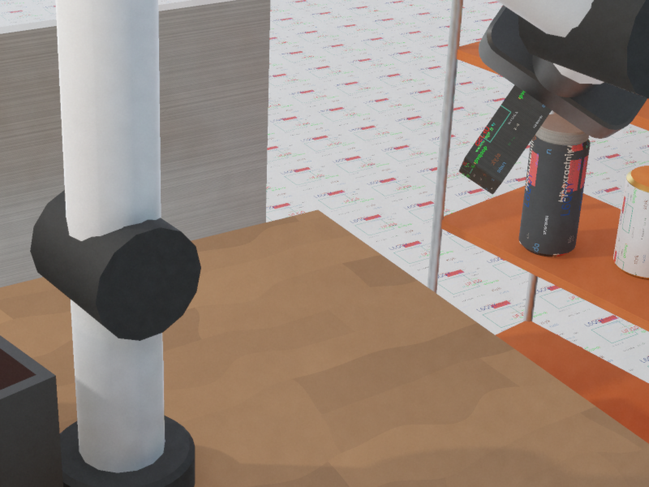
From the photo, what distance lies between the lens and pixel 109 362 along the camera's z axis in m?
0.869

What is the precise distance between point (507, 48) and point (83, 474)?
43.7cm

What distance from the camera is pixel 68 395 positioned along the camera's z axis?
105.6 centimetres

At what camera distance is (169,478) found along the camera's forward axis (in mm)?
911

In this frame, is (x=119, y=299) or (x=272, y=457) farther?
(x=272, y=457)

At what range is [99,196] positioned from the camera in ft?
2.668

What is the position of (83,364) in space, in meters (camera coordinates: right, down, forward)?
(-0.165, 0.083, 0.880)

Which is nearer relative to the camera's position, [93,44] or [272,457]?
[93,44]

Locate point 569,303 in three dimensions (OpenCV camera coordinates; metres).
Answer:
(0.515, 0.127, 2.696)

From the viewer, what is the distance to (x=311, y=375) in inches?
43.19

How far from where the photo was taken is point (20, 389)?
0.760 metres

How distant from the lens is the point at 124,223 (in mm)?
824

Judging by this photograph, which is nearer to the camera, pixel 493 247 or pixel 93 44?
pixel 93 44

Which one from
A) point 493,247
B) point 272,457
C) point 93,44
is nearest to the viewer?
point 93,44

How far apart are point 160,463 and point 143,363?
0.288ft

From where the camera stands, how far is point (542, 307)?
105.49 inches

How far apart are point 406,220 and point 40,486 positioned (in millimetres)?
2264

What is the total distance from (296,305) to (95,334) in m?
0.363

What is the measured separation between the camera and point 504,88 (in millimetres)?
3847

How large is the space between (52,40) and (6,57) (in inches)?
1.91

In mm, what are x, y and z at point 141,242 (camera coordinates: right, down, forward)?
(-117, -1, 820)

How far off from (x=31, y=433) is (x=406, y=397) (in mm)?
385

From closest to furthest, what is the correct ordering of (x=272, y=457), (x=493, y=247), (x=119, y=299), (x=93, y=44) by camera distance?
(x=93, y=44) < (x=119, y=299) < (x=272, y=457) < (x=493, y=247)
